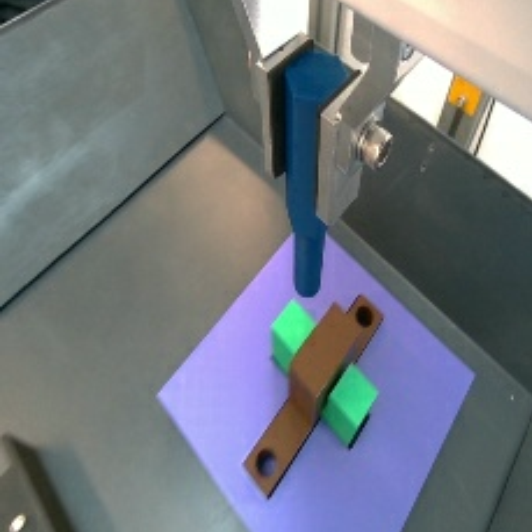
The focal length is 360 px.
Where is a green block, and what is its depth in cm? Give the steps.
Position in the image: (291, 333)
Edge pixels: (275, 356), (302, 310)
Span in pixels = √((302 − 275)² + (356 − 310)²) = 53 px
Physical span ≈ 4.8 cm
Distance from the camera = focal length × physical span ÷ span in pixels = 360 × 4.8 ÷ 53 = 32.6 cm
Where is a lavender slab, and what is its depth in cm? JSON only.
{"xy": [235, 375], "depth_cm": 36.8}
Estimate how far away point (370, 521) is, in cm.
31.5
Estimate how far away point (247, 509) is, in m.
0.32
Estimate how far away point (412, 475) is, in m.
0.33
